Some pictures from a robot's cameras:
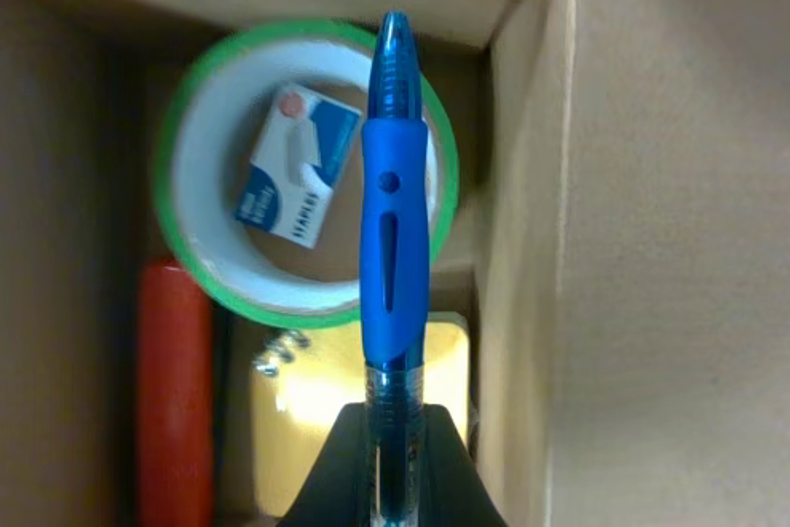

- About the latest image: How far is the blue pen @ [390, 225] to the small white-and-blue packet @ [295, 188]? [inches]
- 4.2 inches
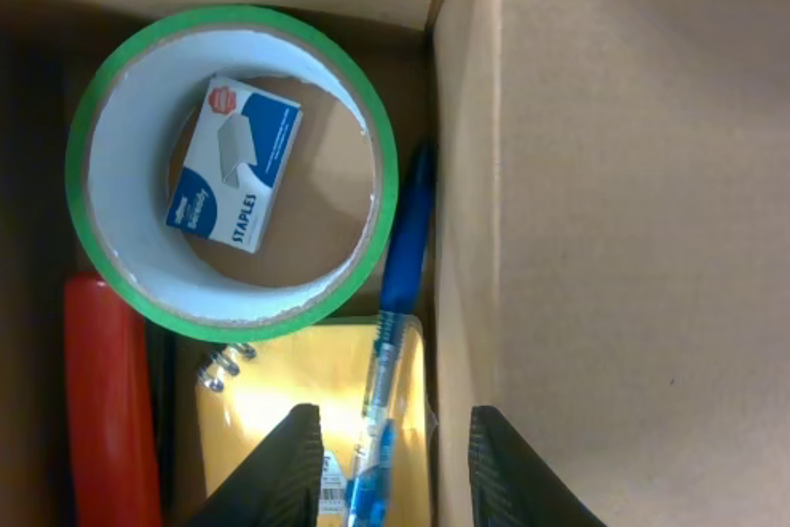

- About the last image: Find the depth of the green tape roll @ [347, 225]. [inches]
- 7.4 inches
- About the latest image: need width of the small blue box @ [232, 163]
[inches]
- 1.2 inches
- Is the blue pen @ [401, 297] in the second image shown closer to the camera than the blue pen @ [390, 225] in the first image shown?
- no
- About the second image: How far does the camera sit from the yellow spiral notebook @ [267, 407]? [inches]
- 6.9 inches
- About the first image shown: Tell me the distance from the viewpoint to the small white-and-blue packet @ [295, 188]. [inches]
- 7.3 inches
